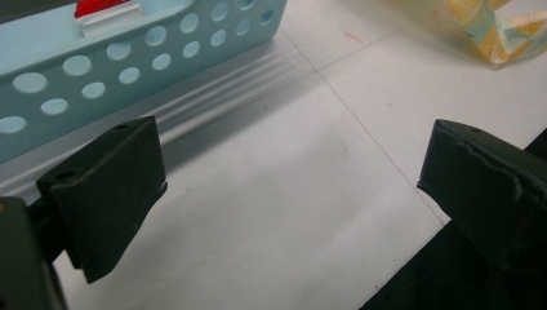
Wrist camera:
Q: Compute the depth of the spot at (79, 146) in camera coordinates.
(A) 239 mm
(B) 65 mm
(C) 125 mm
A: C
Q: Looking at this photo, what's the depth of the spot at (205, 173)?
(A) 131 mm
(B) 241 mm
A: A
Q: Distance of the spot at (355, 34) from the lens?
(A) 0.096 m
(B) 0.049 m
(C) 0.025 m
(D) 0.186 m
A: D
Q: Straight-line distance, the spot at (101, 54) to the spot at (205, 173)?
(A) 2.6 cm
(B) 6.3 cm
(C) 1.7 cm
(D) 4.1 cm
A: B
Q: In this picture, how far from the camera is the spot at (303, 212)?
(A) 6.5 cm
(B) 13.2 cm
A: B
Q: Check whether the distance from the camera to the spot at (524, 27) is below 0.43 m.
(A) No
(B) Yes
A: B
